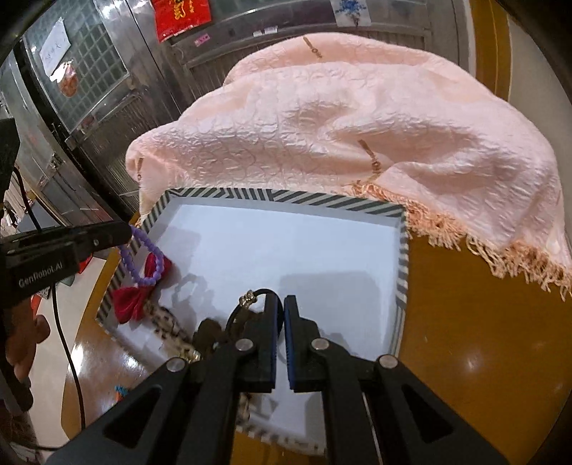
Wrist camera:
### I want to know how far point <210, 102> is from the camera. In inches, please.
10.7

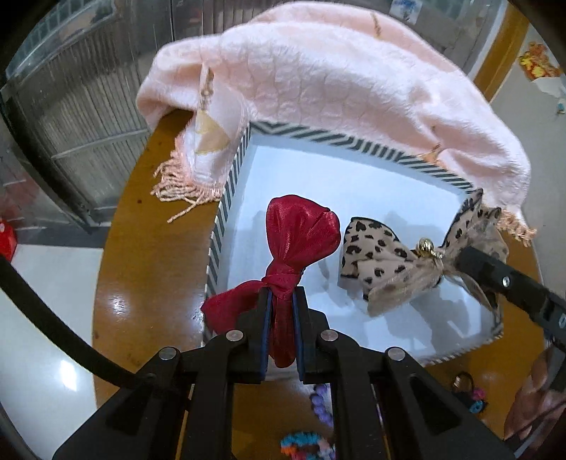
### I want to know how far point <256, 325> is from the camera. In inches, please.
3.4

